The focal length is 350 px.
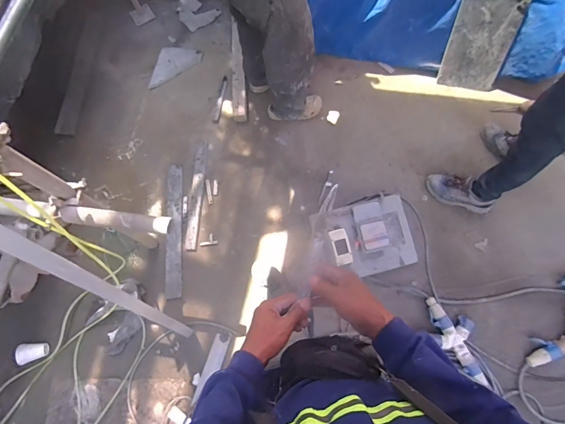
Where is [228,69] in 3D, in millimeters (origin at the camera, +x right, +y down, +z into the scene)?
(-274, -728, 1817)

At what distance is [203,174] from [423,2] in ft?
4.09

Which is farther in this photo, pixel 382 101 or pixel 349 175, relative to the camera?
pixel 382 101

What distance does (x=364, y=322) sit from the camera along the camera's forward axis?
542 millimetres

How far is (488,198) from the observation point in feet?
4.67

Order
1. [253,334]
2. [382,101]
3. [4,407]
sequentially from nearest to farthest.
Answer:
[253,334] → [4,407] → [382,101]

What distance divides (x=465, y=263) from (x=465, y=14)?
1091mm

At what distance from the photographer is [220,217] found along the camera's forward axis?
1.60 m

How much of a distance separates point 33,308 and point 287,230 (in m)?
1.14

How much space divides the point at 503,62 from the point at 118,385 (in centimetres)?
218.0

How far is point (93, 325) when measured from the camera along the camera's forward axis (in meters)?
1.43

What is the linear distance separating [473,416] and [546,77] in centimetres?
180.2

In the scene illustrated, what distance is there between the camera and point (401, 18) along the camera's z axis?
1617 mm

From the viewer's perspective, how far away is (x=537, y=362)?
1.34m

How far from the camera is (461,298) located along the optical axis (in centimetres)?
143.9

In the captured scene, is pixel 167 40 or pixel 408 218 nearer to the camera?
pixel 408 218

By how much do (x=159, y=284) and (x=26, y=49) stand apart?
53.98 inches

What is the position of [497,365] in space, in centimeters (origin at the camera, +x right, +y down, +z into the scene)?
(83.0, 59.2, 134.4)

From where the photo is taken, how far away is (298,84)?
1.51m

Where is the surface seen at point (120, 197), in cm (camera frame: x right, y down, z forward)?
(-76.2, -6.6, 168.1)

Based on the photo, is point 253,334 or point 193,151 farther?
point 193,151

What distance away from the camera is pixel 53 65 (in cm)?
188.4

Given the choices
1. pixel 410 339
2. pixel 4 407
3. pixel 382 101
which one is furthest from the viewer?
pixel 382 101
